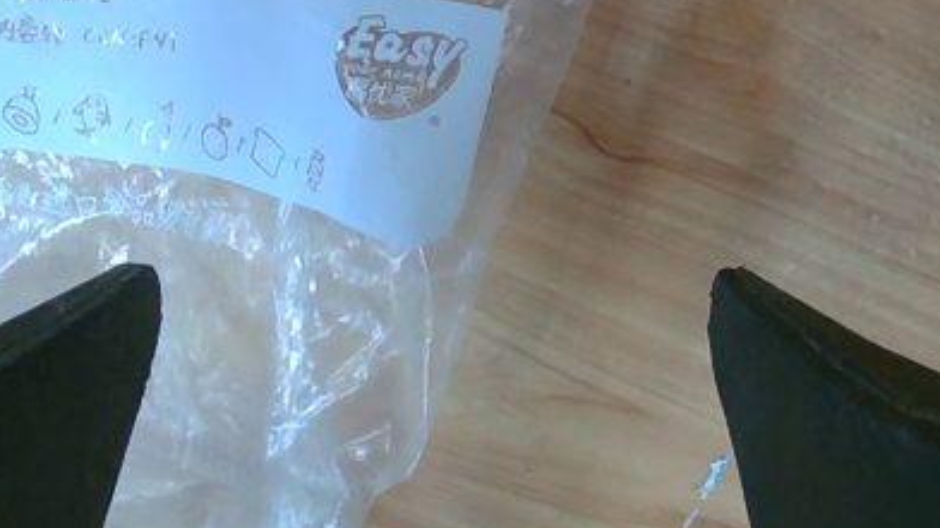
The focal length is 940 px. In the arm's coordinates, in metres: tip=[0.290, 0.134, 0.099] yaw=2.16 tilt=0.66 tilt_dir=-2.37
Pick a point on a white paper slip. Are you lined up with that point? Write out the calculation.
White paper slip: at (329, 97)
Going straight down, the gripper lands at: (468, 217)
Offset right in the image ≈ -0.030 m
Offset up in the image ≈ 0.024 m
Image right, in the arm's axes = (cos(yaw), sin(yaw)) = (cos(2.16), sin(2.16)) = (-0.556, 0.831)
Image up, in the arm's axes = (-sin(yaw), cos(yaw)) = (-0.831, -0.556)
Move = offset right * image right + offset up * image up = -0.030 * (-0.556, 0.831) + 0.024 * (-0.831, -0.556) = (-0.003, -0.038) m
Goal = tip + move = (0.290, 0.134) + (-0.003, -0.038) = (0.287, 0.096) m
Length of the move = sqrt((-0.003)^2 + (-0.038)^2) = 0.038 m
Lined up (within 0.02 m)? 0.038 >= 0.02, so no
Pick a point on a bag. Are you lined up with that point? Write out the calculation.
Bag: at (53, 30)
Going straight down, the gripper lands at: (468, 217)
Offset right in the image ≈ -0.109 m
Offset up in the image ≈ 0.035 m
Image right, in the arm's axes = (cos(yaw), sin(yaw)) = (cos(2.16), sin(2.16)) = (-0.556, 0.831)
Image up, in the arm's axes = (-sin(yaw), cos(yaw)) = (-0.831, -0.556)
Move = offset right * image right + offset up * image up = -0.109 * (-0.556, 0.831) + 0.035 * (-0.831, -0.556) = (0.032, -0.110) m
Goal = tip + move = (0.290, 0.134) + (0.032, -0.110) = (0.322, 0.024) m
Length of the move = sqrt(0.032^2 + (-0.110)^2) = 0.115 m
Lined up (within 0.02 m)? 0.115 >= 0.02, so no
